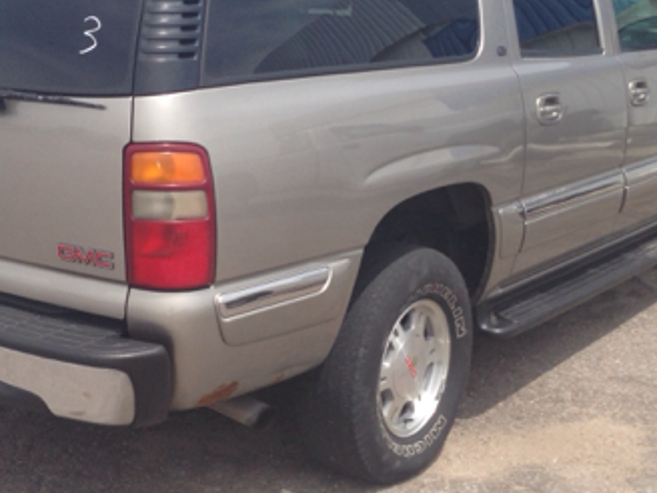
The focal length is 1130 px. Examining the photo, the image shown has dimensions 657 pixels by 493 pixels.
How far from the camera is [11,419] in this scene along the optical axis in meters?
4.15

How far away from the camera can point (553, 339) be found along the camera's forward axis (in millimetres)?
5358

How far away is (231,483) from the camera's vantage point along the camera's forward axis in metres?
3.74

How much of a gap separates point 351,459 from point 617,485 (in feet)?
3.07

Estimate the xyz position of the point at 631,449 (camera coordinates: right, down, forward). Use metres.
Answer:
(1.07, 0.72, 4.13)

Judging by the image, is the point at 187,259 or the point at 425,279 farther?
the point at 425,279

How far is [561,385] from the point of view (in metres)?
4.75

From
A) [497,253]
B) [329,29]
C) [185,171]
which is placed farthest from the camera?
[497,253]

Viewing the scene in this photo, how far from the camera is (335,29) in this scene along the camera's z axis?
335cm

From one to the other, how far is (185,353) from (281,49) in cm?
90

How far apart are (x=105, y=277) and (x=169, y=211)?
267 mm

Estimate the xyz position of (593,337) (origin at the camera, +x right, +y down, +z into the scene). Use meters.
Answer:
(1.23, 0.42, 5.40)

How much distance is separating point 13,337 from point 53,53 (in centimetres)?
76

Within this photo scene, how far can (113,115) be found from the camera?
2823mm

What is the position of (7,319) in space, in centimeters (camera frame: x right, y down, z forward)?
(-87, 20, 299)

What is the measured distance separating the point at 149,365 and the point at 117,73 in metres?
0.75

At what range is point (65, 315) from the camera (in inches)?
118

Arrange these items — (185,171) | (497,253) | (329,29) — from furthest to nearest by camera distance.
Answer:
1. (497,253)
2. (329,29)
3. (185,171)

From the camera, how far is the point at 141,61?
282 centimetres

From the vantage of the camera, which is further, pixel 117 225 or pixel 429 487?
pixel 429 487

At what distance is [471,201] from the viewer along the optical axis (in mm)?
3970

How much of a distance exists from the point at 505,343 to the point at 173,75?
2896 mm

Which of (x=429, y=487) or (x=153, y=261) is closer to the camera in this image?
(x=153, y=261)
